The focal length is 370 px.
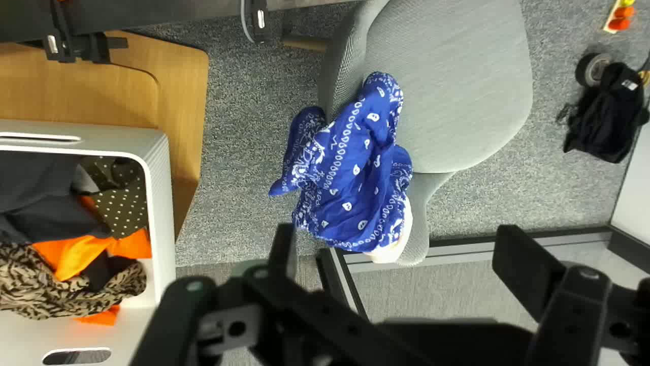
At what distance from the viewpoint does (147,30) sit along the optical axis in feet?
3.75

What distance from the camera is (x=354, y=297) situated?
124.3 centimetres

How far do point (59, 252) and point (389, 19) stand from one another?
0.73 m

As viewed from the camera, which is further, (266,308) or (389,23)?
(389,23)

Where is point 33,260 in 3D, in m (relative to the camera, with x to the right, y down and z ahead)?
(-0.458, 0.117, 0.583)

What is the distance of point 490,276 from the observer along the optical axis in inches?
65.28

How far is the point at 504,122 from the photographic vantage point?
87.0 centimetres

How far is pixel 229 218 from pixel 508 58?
41.31 inches

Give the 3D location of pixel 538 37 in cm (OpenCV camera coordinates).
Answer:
(71.0, -49.5, 125.1)

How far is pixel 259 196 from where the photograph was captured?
1.40 m

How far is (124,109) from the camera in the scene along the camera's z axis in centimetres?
58.2

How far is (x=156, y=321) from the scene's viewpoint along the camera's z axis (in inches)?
3.63

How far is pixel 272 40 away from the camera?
121.3cm

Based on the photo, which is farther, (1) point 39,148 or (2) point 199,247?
(2) point 199,247

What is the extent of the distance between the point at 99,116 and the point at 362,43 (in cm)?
41.9

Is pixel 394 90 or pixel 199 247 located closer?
pixel 394 90

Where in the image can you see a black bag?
(607, 116)

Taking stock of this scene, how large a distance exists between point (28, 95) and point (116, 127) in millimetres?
129
